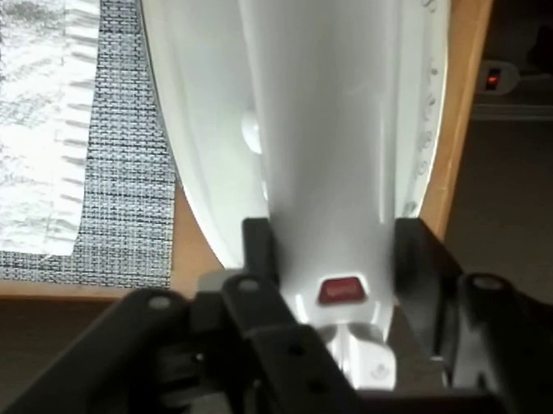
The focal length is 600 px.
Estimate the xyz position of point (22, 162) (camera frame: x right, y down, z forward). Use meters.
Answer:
(-0.116, -0.020, 0.268)

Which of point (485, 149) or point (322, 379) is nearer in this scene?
point (322, 379)

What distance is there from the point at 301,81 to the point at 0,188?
19.1cm

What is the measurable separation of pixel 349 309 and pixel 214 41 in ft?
0.331

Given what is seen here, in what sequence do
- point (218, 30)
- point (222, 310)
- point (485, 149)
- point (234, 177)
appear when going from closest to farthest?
point (222, 310) → point (218, 30) → point (234, 177) → point (485, 149)

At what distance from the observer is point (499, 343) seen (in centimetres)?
10.3

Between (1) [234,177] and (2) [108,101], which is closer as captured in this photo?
(1) [234,177]

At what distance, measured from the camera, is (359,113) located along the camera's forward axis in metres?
0.143

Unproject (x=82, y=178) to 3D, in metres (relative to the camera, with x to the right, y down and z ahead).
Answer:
(-0.091, -0.013, 0.275)

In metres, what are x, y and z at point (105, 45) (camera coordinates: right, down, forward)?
(-0.072, -0.069, 0.249)

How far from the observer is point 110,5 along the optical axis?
0.791 feet

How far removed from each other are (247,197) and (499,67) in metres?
0.711

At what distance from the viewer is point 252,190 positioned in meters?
0.224

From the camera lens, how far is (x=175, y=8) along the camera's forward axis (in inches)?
7.91

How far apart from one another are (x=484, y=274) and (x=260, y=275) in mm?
48

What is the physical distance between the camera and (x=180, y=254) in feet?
0.983

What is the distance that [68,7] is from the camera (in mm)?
237

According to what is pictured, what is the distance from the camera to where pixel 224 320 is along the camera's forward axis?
4.73 inches

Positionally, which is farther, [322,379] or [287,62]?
[287,62]

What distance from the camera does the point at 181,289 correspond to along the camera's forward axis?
1.015 feet

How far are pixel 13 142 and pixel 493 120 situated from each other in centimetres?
74.8

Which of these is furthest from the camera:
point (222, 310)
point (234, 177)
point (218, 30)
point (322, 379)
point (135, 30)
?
point (135, 30)

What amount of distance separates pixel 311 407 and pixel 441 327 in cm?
6.5
